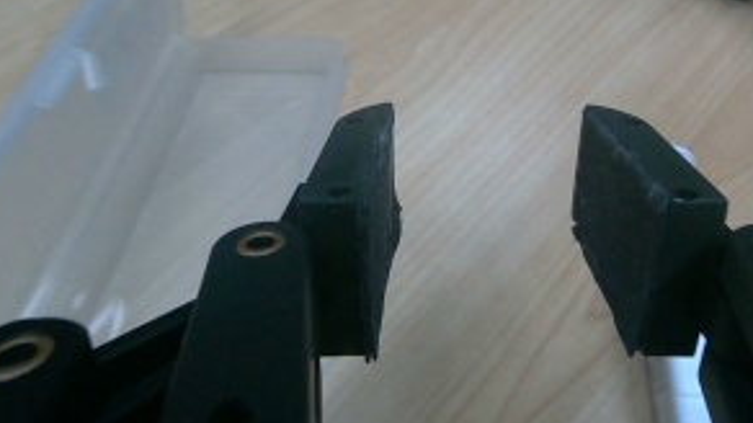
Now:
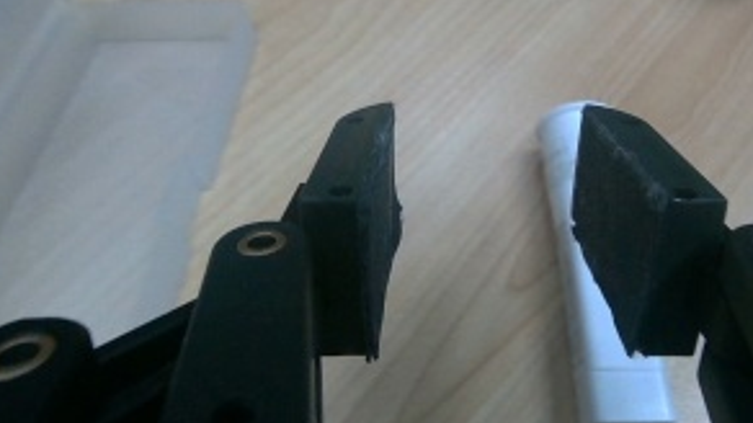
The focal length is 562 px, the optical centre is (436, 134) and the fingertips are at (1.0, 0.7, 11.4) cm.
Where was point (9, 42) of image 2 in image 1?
[138, 77]
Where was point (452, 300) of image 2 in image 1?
[538, 324]
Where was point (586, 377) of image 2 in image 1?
[671, 403]
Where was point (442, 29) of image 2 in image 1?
[519, 68]
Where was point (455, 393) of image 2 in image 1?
[543, 411]
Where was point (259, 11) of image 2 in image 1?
[347, 46]
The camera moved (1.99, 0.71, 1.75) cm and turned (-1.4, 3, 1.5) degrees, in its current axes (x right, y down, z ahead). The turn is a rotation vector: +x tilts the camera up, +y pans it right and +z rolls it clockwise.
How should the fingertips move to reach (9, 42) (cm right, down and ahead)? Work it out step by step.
In image 1: (138, 77)
Lens distortion: small
With the camera's turn undone = (138, 77) rotated by (1.4, -3, -1.5) degrees = (97, 70)
Disparity in x = 97 - 9 = 88 px
Pixels from centre = 97 - 436 = -339 px
Depth = (focal length * move right - pixels from centre * move ahead) / disparity = (562 * 1.99 - (-339) * 1.75) / 88 = (1118.38 - (-593.25)) / 88 = 1711.63 / 88 = 19.5 cm
Right of the camera ≈ -15.0 cm
Down from the camera ≈ -3.2 cm
From the fingertips = (right, down, depth) - fingertips = (-15.0, -3.2, 19.5) - (1.0, 0.7, 11.4) = (-16.0, -3.9, 8.1) cm
Between the fingers? no
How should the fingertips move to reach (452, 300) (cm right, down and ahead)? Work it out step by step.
In image 1: (538, 324)
Lens distortion: small
With the camera's turn undone = (538, 324) rotated by (1.4, -3, -1.5) degrees = (512, 305)
Disparity in x = 512 - 452 = 60 px
Pixels from centre = 512 - 436 = 76 px
Depth = (focal length * move right - pixels from centre * move ahead) / disparity = (562 * 1.99 - 76 * 1.75) / 60 = (1118.38 - 133) / 60 = 985.38 / 60 = 16.4 cm
Right of the camera = (x - centre x) * depth / focal length = (452 - 436) * 16.4 / 562 = 0.5 cm
Down from the camera = (y - centre y) * depth / focal length = (300 - 134) * 16.4 / 562 = 4.8 cm
From the fingertips = (right, down, depth) - fingertips = (0.5, 4.8, 16.4) - (1.0, 0.7, 11.4) = (-0.5, 4.1, 5.0) cm
Between the fingers? no
